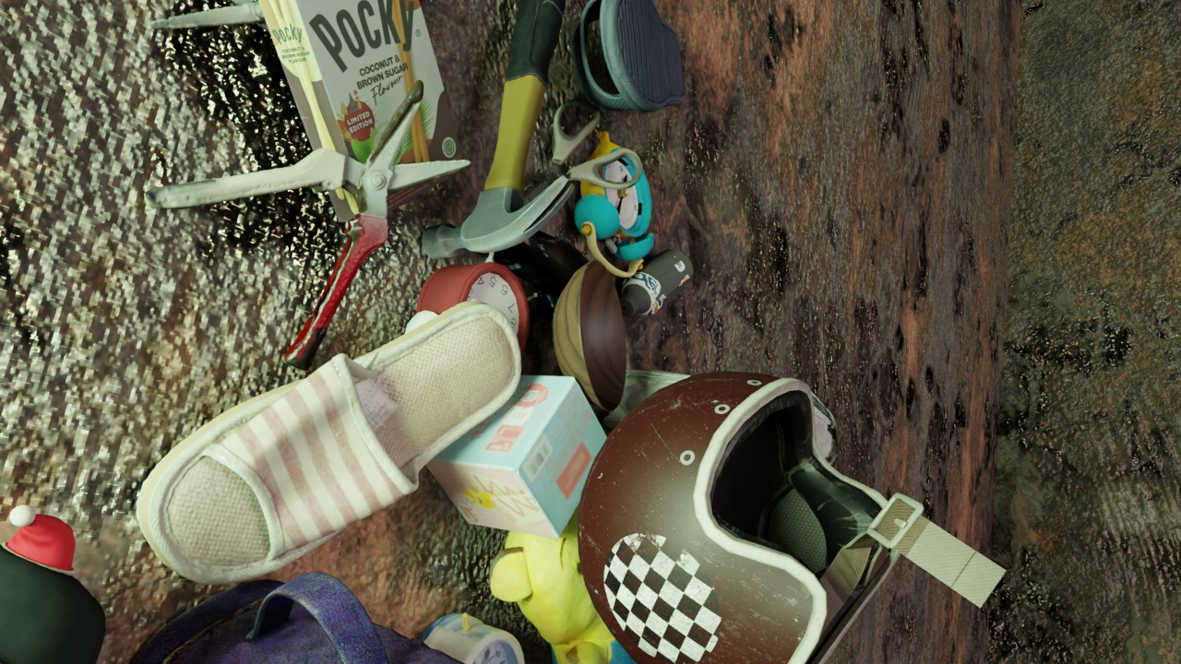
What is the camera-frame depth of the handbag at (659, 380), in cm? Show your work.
Opposite edges: (619, 401), (836, 432)
Actual size across the view ≈ 20.6 cm
Size in the image = √((836 − 619)² + (432 − 401)²) = 219 px
Focal length ≈ 850 px
Depth = focal length × actual size ÷ size in the image = 850 × 20.6 ÷ 219 = 80.0 cm
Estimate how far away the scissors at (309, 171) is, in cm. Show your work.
Opposite edges: (146, 199), (468, 161)
Actual size across the view ≈ 19.6 cm
Size in the image = √((468 − 146)² + (199 − 161)²) = 324 px
Depth = focal length × actual size ÷ size in the image = 850 × 19.6 ÷ 324 = 51.4 cm
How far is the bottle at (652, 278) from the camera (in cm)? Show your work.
Opposite edges: (623, 313), (690, 260)
Actual size across the view ≈ 8.4 cm
Size in the image = √((690 − 623)² + (313 − 260)²) = 85 px
Depth = focal length × actual size ÷ size in the image = 850 × 8.4 ÷ 85 = 84.0 cm
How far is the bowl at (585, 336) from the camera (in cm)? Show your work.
Opposite edges: (591, 259), (606, 413)
Actual size across the view ≈ 12.3 cm
Size in the image = √((606 − 591)² + (413 − 259)²) = 155 px
Depth = focal length × actual size ÷ size in the image = 850 × 12.3 ÷ 155 = 67.5 cm
